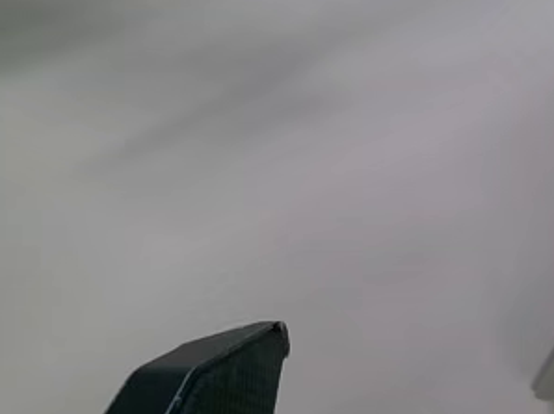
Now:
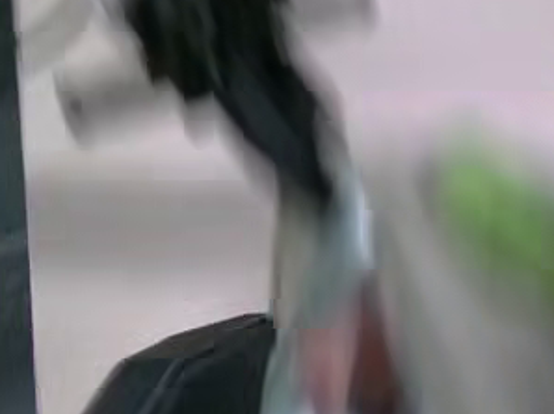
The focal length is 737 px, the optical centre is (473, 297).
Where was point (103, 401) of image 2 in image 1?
on the gripper
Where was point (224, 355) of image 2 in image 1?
on the gripper
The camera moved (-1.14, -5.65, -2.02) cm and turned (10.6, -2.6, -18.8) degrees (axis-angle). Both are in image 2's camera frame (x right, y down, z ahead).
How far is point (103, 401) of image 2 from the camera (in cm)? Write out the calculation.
In image 1: it moves with the camera, so can't triangulate
Depth ≈ 7.0 cm
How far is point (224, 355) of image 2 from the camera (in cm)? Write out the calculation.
In image 1: it moves with the camera, so can't triangulate
Depth ≈ 8.1 cm
